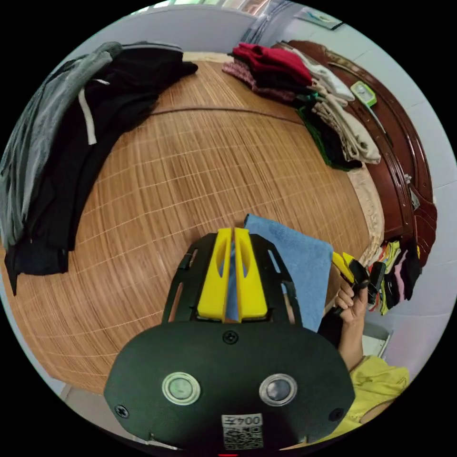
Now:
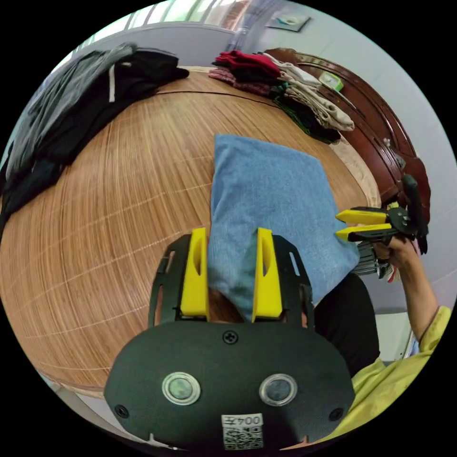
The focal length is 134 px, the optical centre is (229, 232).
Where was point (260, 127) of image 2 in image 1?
[277, 178]
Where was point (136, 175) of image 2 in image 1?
[151, 283]
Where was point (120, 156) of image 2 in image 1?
[125, 253]
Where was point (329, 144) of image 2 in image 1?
[347, 172]
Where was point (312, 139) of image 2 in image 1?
[332, 172]
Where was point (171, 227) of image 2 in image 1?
hidden
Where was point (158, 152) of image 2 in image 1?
[165, 251]
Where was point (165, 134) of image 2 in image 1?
[167, 216]
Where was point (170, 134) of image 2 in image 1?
[173, 218]
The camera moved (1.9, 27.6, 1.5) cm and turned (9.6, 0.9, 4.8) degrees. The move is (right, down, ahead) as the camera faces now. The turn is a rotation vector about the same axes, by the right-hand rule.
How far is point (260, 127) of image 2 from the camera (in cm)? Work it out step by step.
Match in image 1: (277, 178)
Lens distortion: too large to triangulate
Estimated depth ~ 40.5 cm
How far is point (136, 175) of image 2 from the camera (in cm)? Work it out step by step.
Match in image 1: (151, 283)
Lens distortion: too large to triangulate
Estimated depth ~ 21.3 cm
